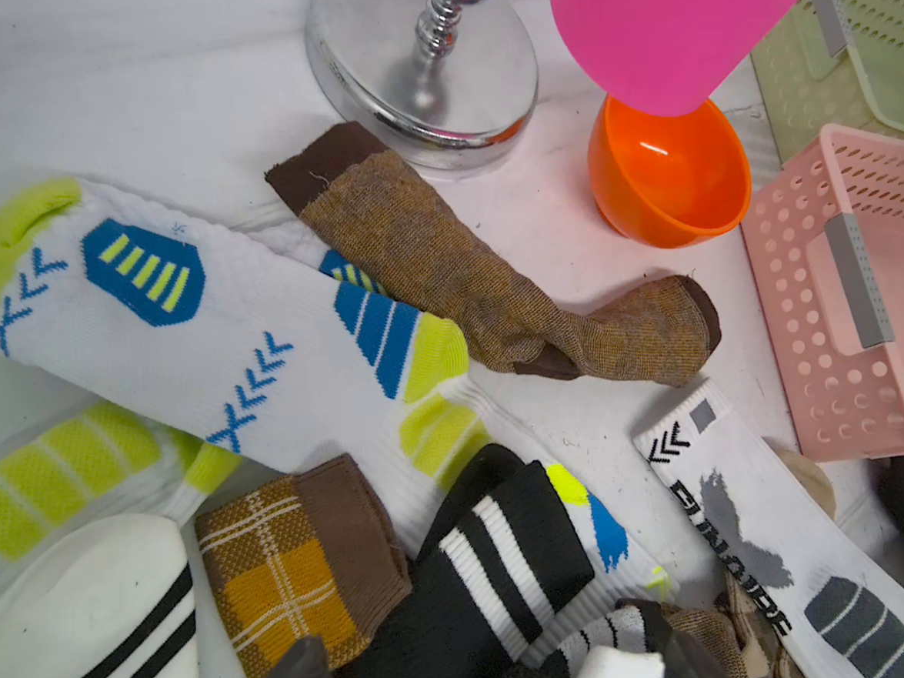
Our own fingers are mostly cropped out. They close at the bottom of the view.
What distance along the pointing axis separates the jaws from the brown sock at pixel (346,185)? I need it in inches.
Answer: 7.5
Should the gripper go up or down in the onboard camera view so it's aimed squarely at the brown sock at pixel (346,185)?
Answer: up
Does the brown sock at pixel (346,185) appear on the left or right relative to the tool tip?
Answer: left
